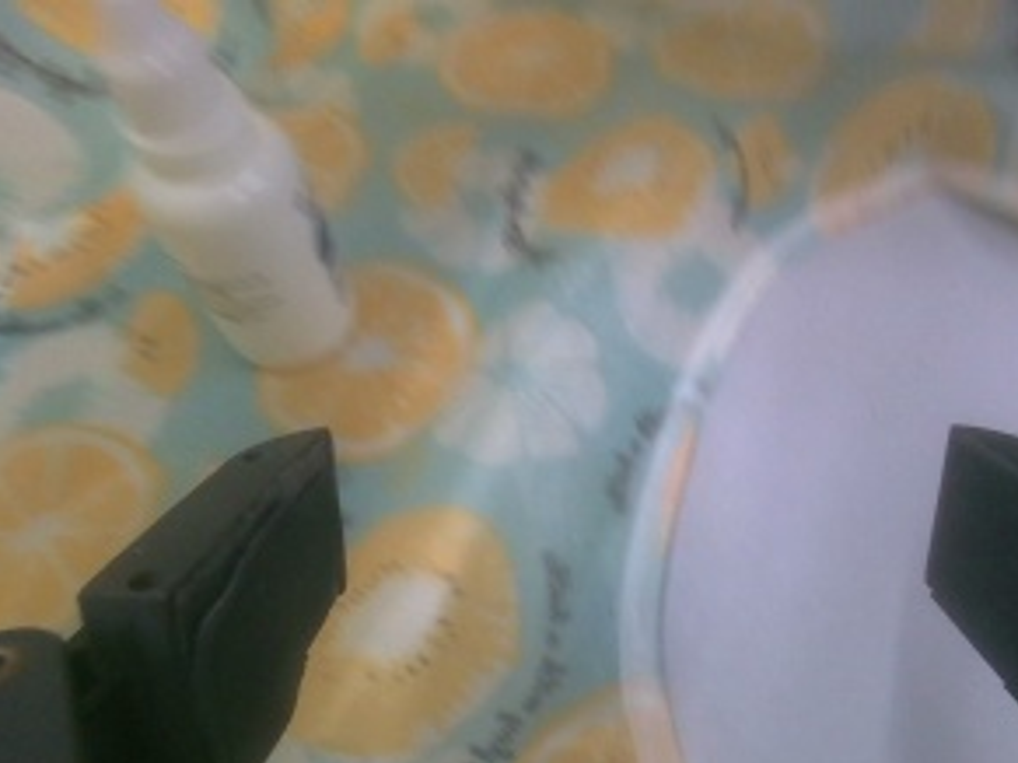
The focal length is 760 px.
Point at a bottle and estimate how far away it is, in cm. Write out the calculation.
Pixel: (236, 218)
Edge pixels: (144, 208), (288, 144)
Span in pixels = sqrt((288 - 144)^2 + (208 - 144)^2) = 158 px
True span ≈ 2.8 cm
Depth = focal length * true span / span in pixels = 760 * 2.8 / 158 = 13.5 cm
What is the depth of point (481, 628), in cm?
13.6
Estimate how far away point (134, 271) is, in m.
0.186
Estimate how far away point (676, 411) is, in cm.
16.4
